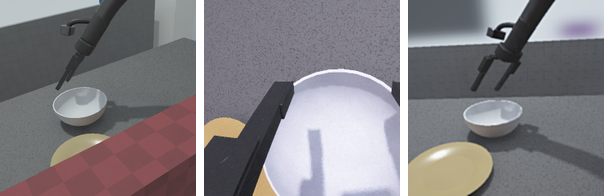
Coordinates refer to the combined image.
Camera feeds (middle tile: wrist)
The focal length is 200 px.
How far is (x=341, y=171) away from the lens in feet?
0.778

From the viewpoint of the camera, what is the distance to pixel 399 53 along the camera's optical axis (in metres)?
0.234

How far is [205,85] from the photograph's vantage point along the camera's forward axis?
356 mm

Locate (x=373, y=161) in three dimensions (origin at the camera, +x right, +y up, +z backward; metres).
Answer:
(0.084, -0.078, -0.223)

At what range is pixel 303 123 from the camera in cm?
25.3

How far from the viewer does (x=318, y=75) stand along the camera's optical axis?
208mm

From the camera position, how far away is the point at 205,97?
1.148 ft

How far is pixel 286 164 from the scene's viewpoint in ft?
0.779

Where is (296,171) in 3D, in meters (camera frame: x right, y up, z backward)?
(-0.008, -0.091, -0.239)

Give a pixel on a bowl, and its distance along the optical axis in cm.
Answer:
[343,149], 24.1 cm

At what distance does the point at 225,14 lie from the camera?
0.369 m
